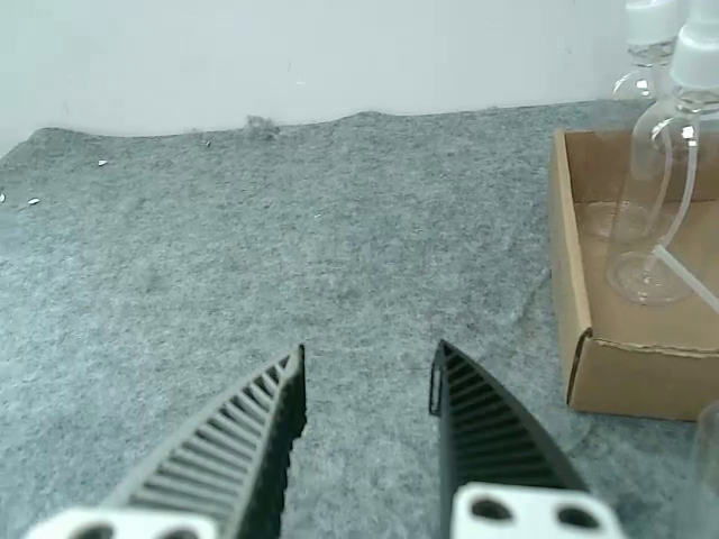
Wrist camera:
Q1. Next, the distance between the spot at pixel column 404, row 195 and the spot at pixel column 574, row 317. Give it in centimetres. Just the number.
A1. 18.2

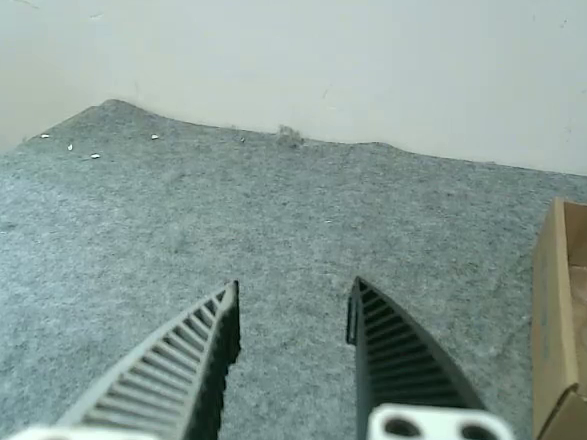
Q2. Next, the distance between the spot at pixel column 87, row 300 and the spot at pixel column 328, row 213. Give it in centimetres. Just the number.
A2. 19.6

